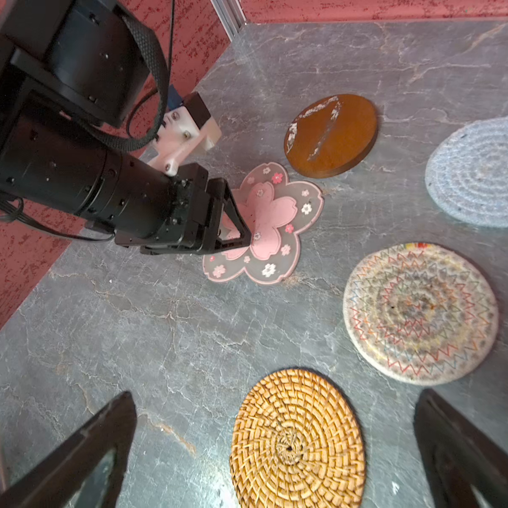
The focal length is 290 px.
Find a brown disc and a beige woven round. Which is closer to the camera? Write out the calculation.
Brown disc: at (330, 136), depth ~ 32.7 cm
Beige woven round: at (296, 452), depth ~ 21.5 cm
Comparison: 21.5 < 32.7
Answer: beige woven round
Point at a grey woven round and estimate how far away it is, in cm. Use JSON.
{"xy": [505, 172], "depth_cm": 23.6}
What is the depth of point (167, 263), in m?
0.366
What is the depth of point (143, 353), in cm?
32.1
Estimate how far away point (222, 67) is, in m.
0.528
